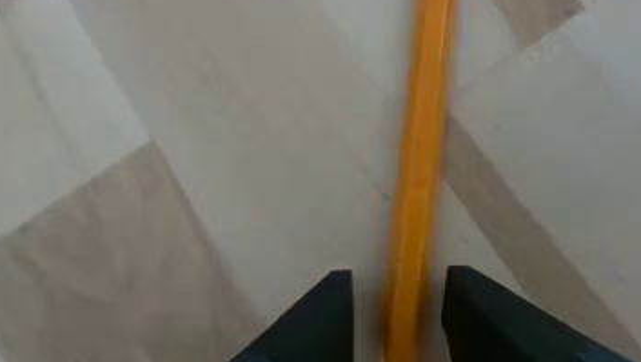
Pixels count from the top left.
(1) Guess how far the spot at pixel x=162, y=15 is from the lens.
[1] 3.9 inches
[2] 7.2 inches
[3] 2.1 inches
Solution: 1
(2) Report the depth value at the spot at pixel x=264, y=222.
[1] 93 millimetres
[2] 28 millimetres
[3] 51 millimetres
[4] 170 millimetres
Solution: 1
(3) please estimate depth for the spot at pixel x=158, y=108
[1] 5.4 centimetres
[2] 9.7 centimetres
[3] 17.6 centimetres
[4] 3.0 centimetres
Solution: 2
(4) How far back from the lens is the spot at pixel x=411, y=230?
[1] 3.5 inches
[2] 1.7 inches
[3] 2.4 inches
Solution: 1
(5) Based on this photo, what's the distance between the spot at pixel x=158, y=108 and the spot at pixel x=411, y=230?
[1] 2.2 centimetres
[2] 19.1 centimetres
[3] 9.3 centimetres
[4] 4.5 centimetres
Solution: 4
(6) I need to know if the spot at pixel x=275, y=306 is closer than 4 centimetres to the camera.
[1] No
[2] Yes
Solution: 1
